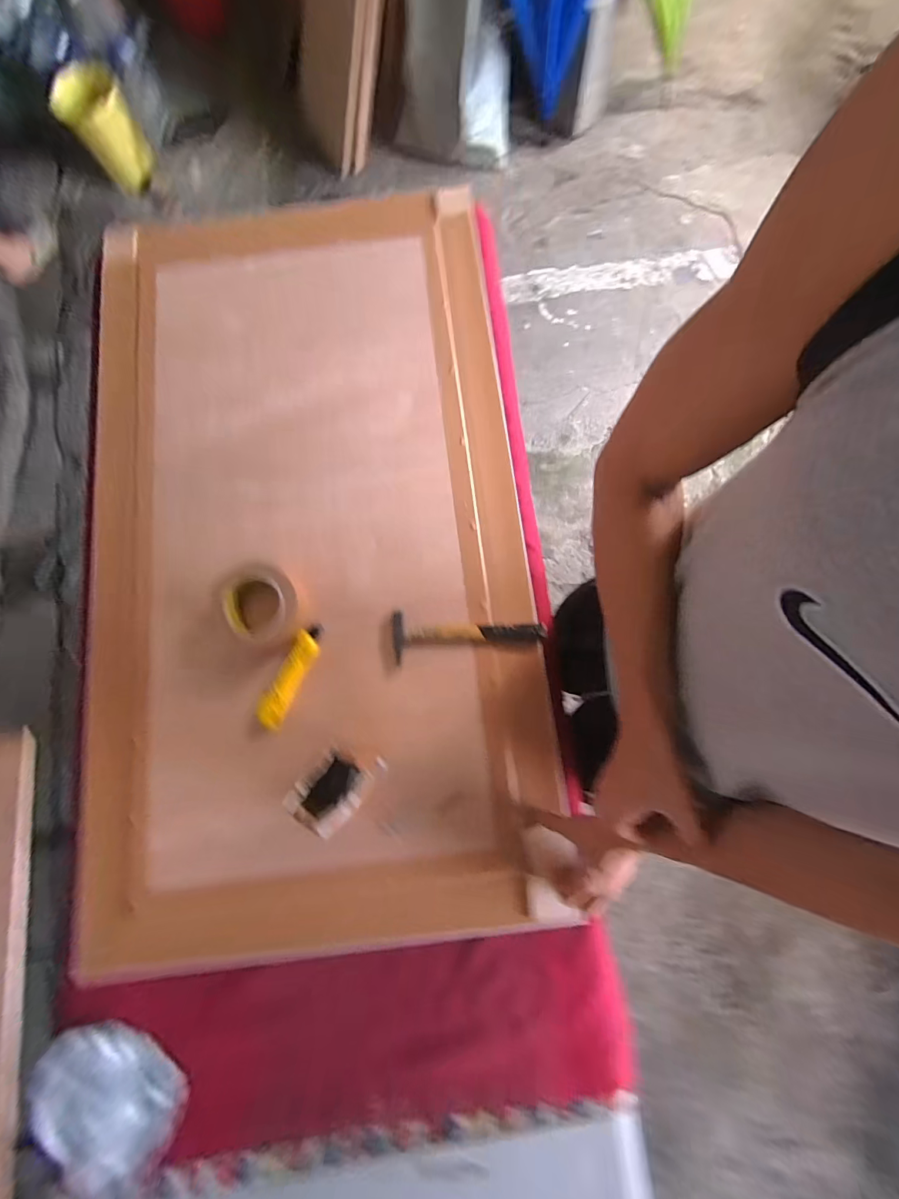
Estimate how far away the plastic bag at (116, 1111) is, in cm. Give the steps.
Endpoints: (106, 1022), (106, 1198)
Actual size ≈ 20.8 cm
Apparent size = 1198 − 1022 = 176 px
Focal length ≈ 430 px
Distance from the camera = focal length × actual size ÷ apparent size = 430 × 20.8 ÷ 176 = 50.8 cm
